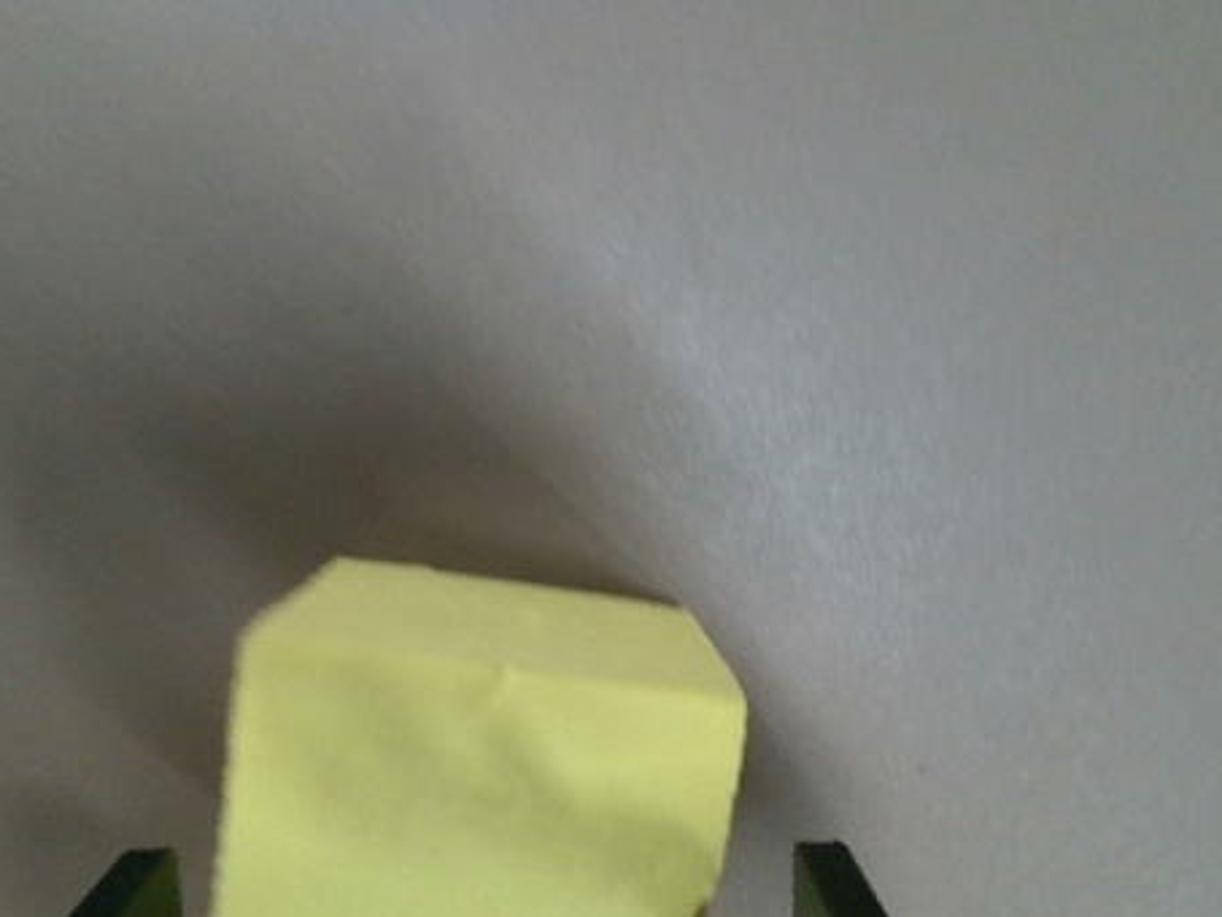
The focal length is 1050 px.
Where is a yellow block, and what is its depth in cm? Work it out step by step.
Location: (484, 778)
Opposite edges: (225, 819), (718, 873)
Apparent size = √((718 - 225)² + (873 - 819)²) = 496 px
Actual size ≈ 5.8 cm
Distance = focal length · actual size / apparent size = 1050 · 5.8 / 496 = 12.3 cm
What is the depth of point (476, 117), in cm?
17.2
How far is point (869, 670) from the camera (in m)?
0.18
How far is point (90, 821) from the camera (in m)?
0.18
